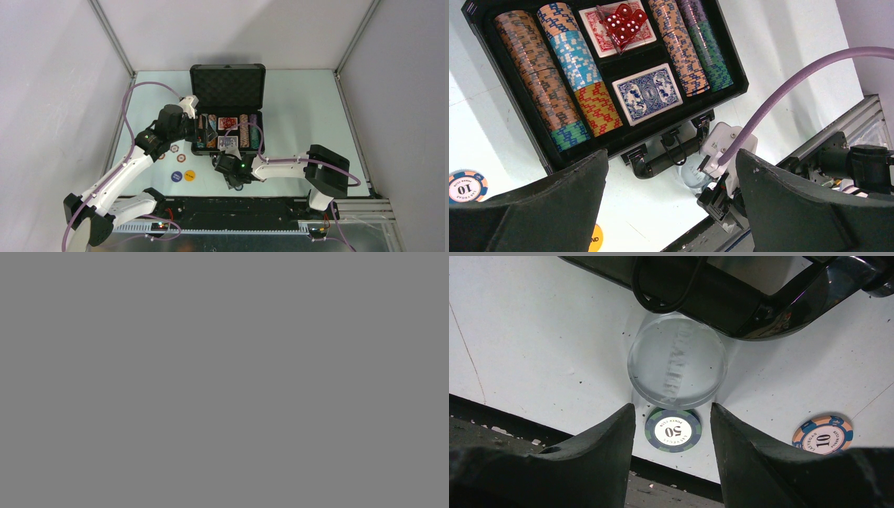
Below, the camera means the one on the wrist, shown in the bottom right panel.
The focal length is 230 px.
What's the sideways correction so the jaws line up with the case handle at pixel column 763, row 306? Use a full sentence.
The TCP must translate sideways to align with the case handle at pixel column 763, row 306, by 0.040 metres right.
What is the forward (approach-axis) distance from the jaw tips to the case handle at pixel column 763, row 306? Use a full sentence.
The along-axis distance from the fingertips to the case handle at pixel column 763, row 306 works out to 0.007 metres.
